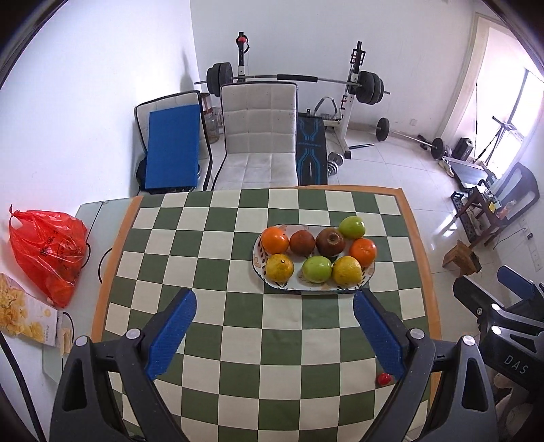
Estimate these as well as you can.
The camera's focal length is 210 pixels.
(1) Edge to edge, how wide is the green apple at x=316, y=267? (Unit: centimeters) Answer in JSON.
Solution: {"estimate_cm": 6.0}
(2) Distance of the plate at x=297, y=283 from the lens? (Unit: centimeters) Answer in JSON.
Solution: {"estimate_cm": 42.4}
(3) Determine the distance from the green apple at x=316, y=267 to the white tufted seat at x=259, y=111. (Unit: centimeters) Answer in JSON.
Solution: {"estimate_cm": 90.0}
